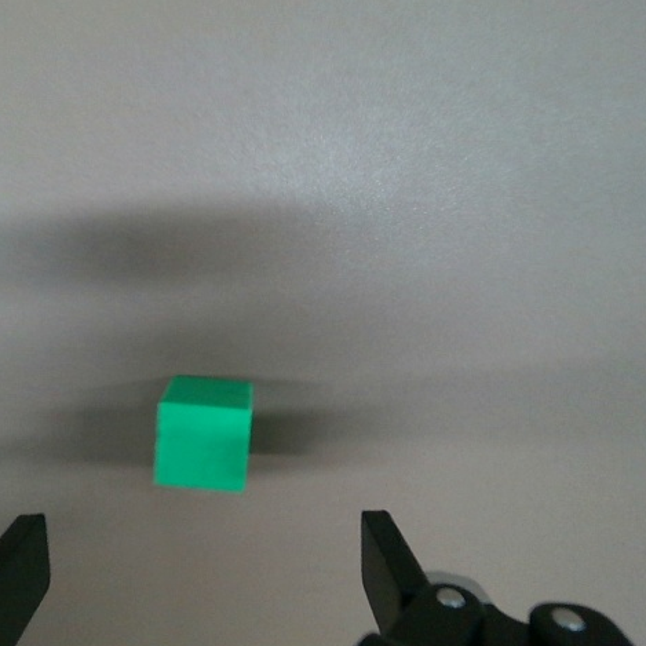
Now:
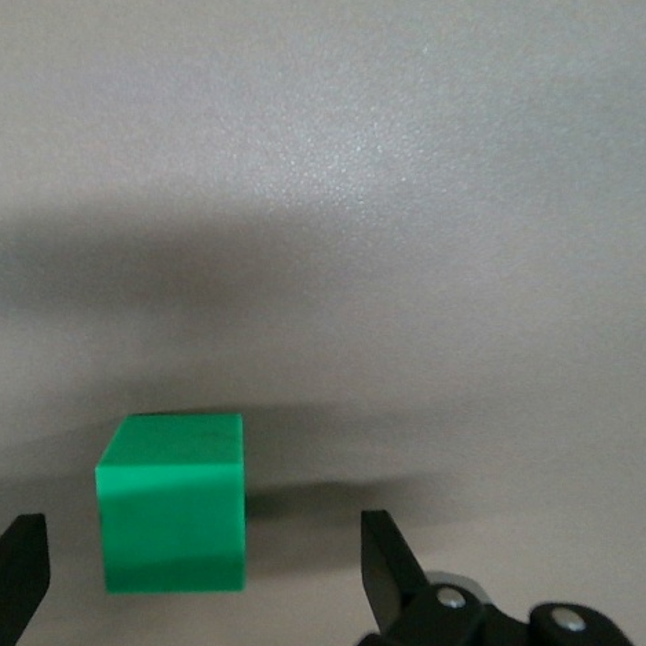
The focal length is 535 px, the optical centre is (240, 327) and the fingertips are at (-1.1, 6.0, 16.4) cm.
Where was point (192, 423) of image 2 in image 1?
[218, 380]
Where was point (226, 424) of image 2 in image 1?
[241, 386]
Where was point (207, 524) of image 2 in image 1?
[224, 447]
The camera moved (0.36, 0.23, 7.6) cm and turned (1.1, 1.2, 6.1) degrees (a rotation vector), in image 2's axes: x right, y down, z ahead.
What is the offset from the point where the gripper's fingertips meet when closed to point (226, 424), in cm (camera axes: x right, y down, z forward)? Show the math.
Same point in image 1: (241, 386)
Lens distortion: small
Corrected for the turn = (241, 386) rotated by (-1.1, -1.2, -6.1) degrees = (237, 397)
Parallax in y = 397 - 424 = -27 px
Pixels from centre = 397 - 327 = 70 px
Depth = (focal length × move down - pixels from centre × move ahead) / parallax = (535 × 0.23 - 70 × 7.6) / (-27) = (123.05 - 532) / (-27) = -408.95 / (-27) = 15.1 cm
Right of the camera = (x - centre x) × depth / focal length = (226 - 240) × 15.1 / 535 = -0.4 cm
Down from the camera = (y - centre y) × depth / focal length = (424 - 327) × 15.1 / 535 = 2.7 cm
Offset = (right, down, depth) - fingertips = (-0.4, 2.7, 15.1) - (-1.1, 6.0, 16.4) = (0.7, -3.3, -1.3) cm
Between the fingers? no
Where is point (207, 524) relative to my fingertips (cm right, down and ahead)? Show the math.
Same point in image 1: (224, 447)
Lens distortion: small
Corrected for the turn = (224, 447) rotated by (-1.1, -1.2, -6.1) degrees = (226, 460)
Parallax in y = 460 - 524 = -64 px
Pixels from centre = 460 - 327 = 133 px
Depth = (focal length × move down - pixels from centre × move ahead) / parallax = (535 × 0.23 - 133 × 7.6) / (-64) = (123.05 - 1010.8) / (-64) = -887.75 / (-64) = 13.9 cm
Right of the camera = (x - centre x) × depth / focal length = (207 - 240) × 13.9 / 535 = -0.9 cm
Down from the camera = (y - centre y) × depth / focal length = (524 - 327) × 13.9 / 535 = 5.1 cm
Offset = (right, down, depth) - fingertips = (-0.9, 5.1, 13.9) - (-1.1, 6.0, 16.4) = (0.2, -0.9, -2.5) cm
Between the fingers? maybe
